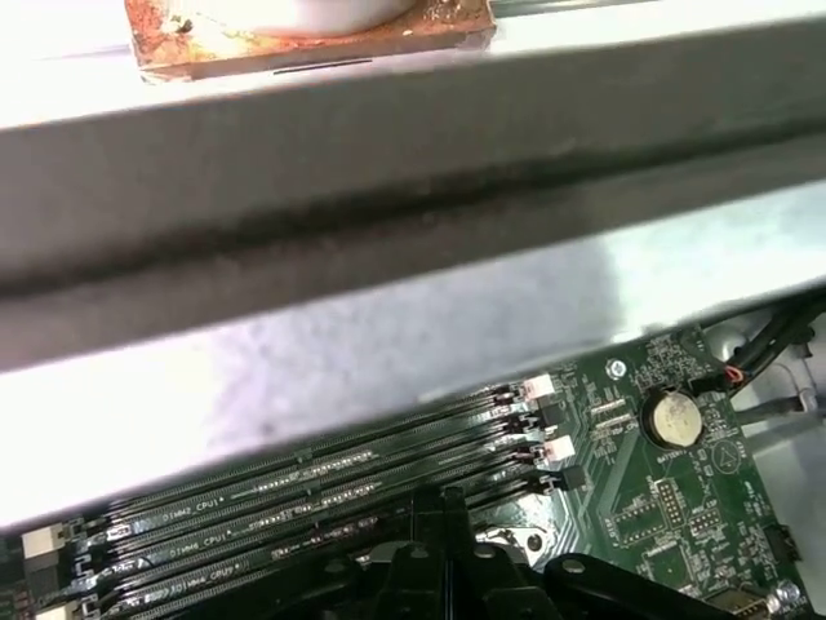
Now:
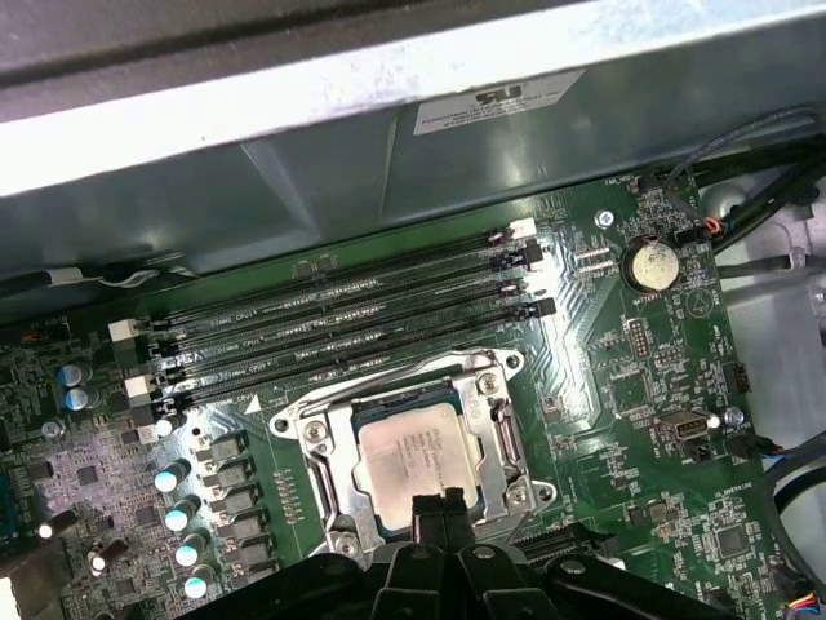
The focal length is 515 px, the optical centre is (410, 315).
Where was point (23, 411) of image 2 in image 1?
out of view
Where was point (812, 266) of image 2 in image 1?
[823, 407]
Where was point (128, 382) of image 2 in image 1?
[41, 616]
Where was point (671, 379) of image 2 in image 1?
[712, 549]
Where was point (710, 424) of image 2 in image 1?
[771, 608]
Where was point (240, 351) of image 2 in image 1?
[200, 553]
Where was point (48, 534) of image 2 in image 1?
out of view
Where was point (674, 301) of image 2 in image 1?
[700, 457]
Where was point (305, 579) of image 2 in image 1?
on the gripper
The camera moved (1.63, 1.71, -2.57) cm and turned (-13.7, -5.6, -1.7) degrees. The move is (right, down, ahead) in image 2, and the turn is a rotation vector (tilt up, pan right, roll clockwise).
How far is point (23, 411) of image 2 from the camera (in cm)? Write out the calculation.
In image 1: out of view, so can't triangulate
Depth ≈ 18.9 cm
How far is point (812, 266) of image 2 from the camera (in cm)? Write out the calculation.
In image 1: (823, 407)
Lens distortion: small
Corrected for the turn = (823, 407) rotated by (13.7, 5.6, 1.7) degrees = (903, 299)
Shift in x = 903 - 812 = 91 px
Pixels from centre = 903 - 410 = 493 px
Depth = (focal length * move right - pixels from centre * move ahead) / shift = (515 * 1.63 - 493 * (-2.57)) / 91 = (839.45 - (-1267.01)) / 91 = 2106.46 / 91 = 23.1 cm
